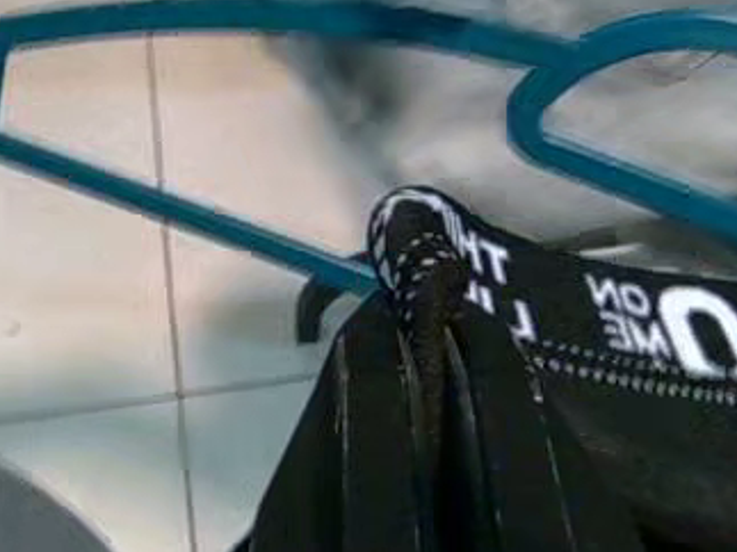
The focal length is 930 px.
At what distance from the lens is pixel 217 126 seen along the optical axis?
97.0 centimetres

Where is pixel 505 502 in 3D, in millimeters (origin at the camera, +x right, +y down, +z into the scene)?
(11, 18, 75)

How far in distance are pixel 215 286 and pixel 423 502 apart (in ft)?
2.672

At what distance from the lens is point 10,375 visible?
83.6cm

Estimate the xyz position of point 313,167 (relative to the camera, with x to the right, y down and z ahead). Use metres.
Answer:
(-0.058, -0.114, 0.949)

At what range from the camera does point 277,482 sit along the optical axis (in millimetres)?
78

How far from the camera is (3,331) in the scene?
2.804 feet

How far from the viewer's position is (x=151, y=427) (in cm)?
81.9

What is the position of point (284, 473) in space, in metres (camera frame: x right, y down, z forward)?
(-0.007, 0.016, 0.079)

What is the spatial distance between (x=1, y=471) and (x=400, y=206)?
28.6 cm

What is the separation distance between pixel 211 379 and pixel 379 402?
0.770 metres

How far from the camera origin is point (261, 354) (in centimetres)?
84.9

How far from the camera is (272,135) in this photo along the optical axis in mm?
967

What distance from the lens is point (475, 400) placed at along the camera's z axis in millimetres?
85

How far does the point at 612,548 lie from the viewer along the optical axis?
2.94 inches
